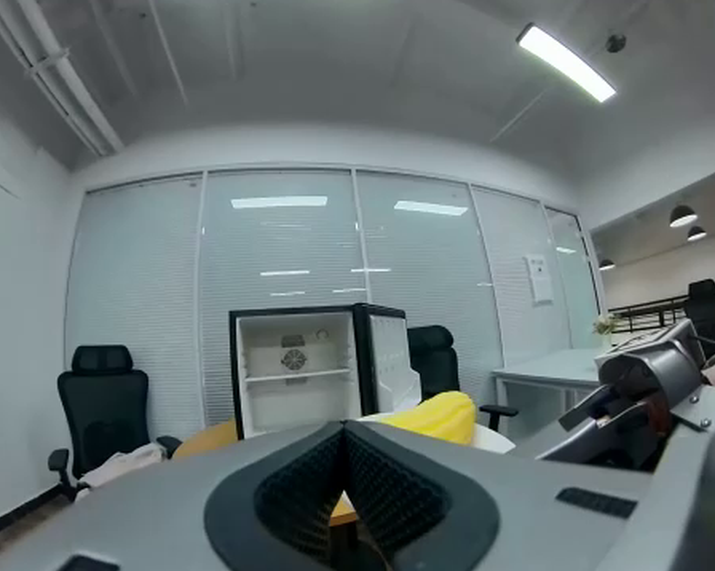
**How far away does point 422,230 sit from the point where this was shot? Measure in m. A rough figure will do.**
1.7 m

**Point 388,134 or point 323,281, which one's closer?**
Point 323,281

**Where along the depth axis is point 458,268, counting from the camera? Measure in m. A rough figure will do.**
1.7 m

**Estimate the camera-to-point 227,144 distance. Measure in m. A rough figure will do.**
1.5 m

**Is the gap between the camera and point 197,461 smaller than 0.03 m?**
No

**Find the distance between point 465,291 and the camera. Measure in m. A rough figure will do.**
1.7 m

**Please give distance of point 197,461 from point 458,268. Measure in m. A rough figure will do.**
1.9 m

